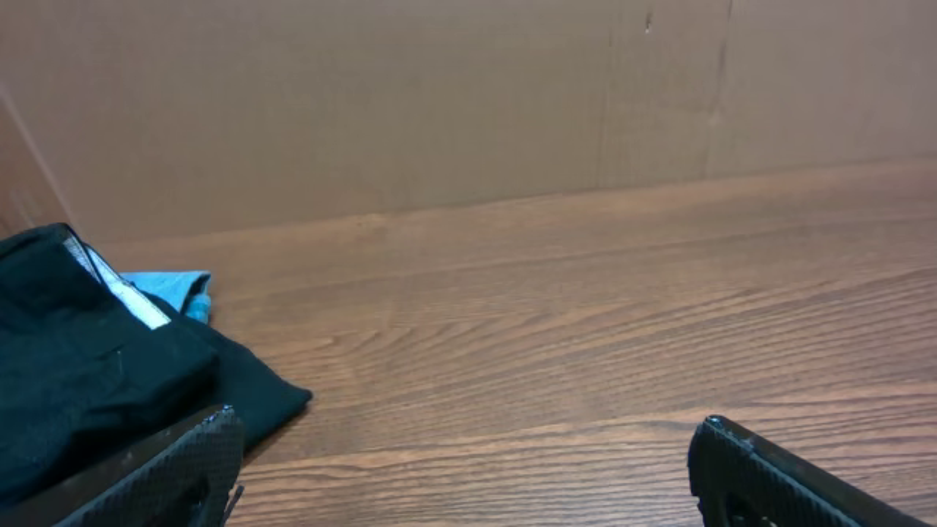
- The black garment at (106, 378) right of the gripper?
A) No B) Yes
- A
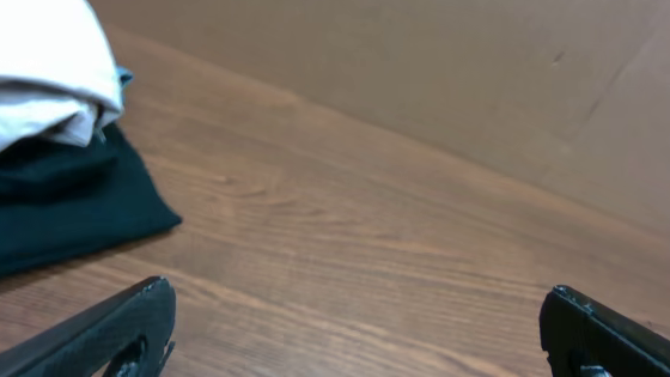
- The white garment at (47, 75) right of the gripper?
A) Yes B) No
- B
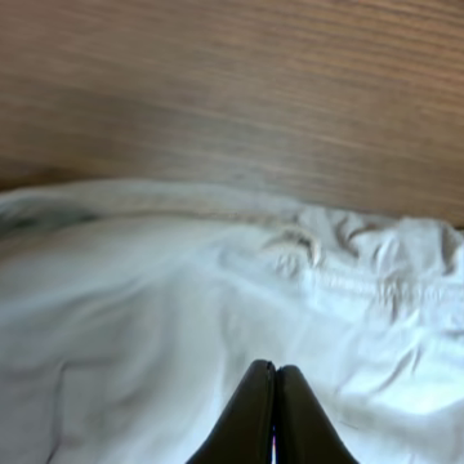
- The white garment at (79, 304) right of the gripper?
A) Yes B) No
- B
